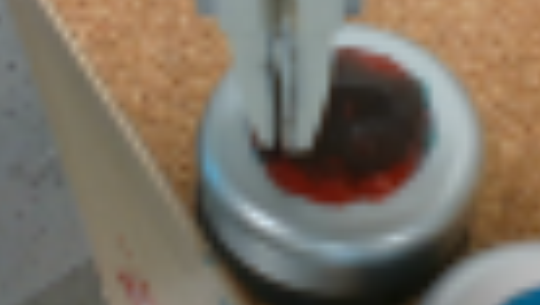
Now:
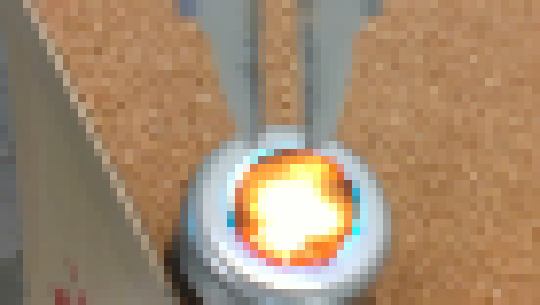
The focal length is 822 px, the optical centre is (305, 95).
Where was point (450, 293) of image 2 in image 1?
out of view
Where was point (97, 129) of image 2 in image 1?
[98, 71]
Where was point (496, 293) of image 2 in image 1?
out of view
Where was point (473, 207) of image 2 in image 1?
out of view
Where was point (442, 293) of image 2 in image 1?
out of view
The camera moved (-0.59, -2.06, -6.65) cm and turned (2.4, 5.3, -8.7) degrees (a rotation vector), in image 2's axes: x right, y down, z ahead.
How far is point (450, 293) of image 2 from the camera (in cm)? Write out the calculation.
Match in image 1: out of view, so can't triangulate
Depth ≈ 29.1 cm
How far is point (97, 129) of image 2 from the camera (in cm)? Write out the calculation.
Match in image 1: (98, 71)
Lens distortion: small
Without the rotation = (98, 71) rotated by (-2.4, -5.3, 8.7) degrees = (19, 67)
Parallax in x = 19 - 97 = -78 px
Pixels from centre = 19 - 305 = -286 px
Depth = (focal length · move right - pixels from centre · move ahead) / parallax = (822 · (-0.59) - (-286) · (-6.65)) / (-78) = (-484.98 - 1901.9) / (-78) = -2386.88 / (-78) = 30.6 cm
